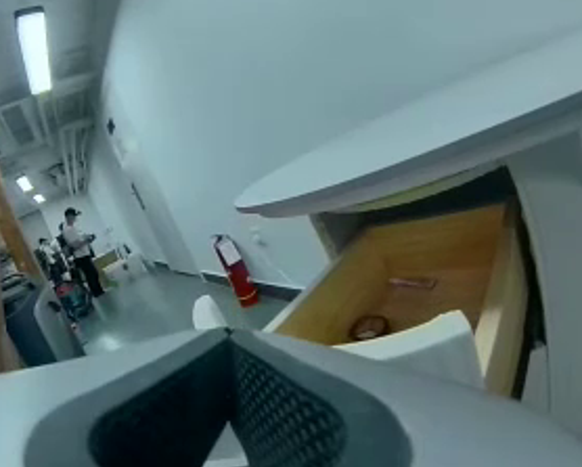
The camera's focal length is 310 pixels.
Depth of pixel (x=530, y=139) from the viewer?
Approx. 16.4 cm.
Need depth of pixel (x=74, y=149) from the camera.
Approx. 336.4 cm.
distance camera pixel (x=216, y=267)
Approx. 241.7 cm.
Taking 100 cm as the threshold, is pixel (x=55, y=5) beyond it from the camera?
Yes.
